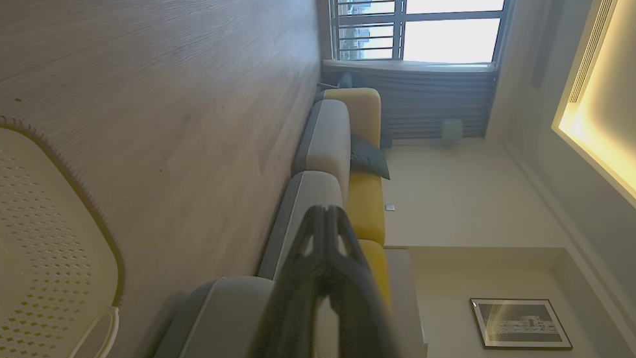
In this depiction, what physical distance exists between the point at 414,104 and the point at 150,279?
366.3 centimetres

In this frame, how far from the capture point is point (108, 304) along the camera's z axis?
45.0 cm

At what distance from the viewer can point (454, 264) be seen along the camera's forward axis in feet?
8.735

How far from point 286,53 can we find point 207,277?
1520mm

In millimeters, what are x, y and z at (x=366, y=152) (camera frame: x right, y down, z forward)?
(454, -258, 3005)

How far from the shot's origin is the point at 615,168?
100.97 inches

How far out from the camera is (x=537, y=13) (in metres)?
3.330

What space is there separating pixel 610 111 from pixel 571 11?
112.6 cm

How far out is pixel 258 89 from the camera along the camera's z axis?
59.88 inches

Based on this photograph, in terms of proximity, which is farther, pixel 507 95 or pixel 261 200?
pixel 507 95

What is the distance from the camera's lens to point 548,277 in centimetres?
260.3

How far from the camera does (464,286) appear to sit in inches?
102.12

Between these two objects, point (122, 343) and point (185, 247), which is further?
point (185, 247)

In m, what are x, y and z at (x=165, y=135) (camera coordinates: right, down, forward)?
(-0.387, -0.111, 0.815)

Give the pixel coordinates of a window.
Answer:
[420,7]

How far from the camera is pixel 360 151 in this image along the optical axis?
9.702 ft

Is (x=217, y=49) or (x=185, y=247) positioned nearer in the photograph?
(x=185, y=247)

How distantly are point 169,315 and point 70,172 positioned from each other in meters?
0.561
